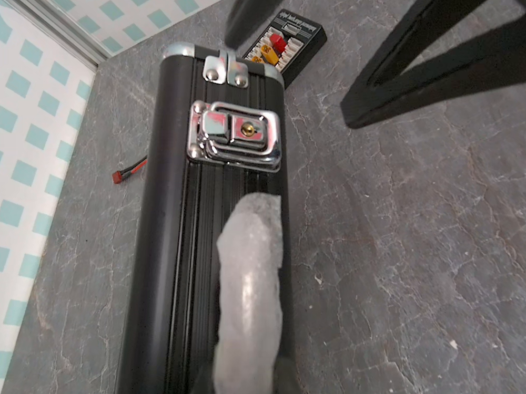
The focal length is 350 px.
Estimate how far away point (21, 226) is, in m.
0.509
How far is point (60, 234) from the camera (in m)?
0.483
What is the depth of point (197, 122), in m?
0.138
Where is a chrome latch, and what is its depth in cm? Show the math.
Position in the image: (232, 133)
Opposite edges: (231, 164), (240, 106)
Size in pixels = sqrt((240 - 231)^2 + (164 - 106)^2) = 59 px
True size: about 2.3 cm
Distance = focal length * true size / size in pixels = 350 * 2.3 / 59 = 13.6 cm
